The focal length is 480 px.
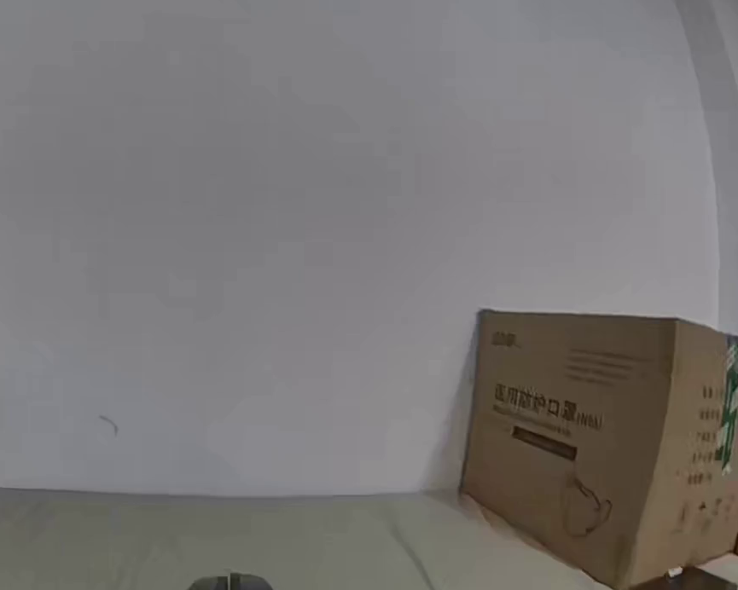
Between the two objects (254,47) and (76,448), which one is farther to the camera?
(254,47)

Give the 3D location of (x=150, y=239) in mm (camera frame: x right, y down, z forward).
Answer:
(-471, -135, 992)

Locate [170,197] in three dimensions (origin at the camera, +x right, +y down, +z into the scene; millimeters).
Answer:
(-430, -231, 1014)

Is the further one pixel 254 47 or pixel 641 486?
pixel 254 47

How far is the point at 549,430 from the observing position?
1.034m

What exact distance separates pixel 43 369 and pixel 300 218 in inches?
27.09

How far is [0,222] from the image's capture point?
0.851 meters

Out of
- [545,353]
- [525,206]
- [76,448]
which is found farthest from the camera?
[525,206]

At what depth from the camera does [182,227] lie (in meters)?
1.022

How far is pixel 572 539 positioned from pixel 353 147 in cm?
101.4

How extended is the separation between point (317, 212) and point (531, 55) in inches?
37.11

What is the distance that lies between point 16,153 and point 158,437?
745 millimetres

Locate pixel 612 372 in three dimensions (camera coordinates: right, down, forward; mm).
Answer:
(490, 129, 902)

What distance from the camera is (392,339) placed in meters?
1.221

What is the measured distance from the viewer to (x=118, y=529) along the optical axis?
736mm

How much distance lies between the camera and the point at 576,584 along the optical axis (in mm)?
760

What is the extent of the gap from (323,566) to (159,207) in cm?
81.9

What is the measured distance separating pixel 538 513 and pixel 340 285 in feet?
2.303

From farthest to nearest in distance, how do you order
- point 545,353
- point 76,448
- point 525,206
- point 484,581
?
1. point 525,206
2. point 545,353
3. point 76,448
4. point 484,581

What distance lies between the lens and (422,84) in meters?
1.292

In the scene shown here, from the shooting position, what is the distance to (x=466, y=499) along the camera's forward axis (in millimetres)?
1207

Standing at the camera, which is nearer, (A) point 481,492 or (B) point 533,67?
(A) point 481,492

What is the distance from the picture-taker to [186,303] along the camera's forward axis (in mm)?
1018
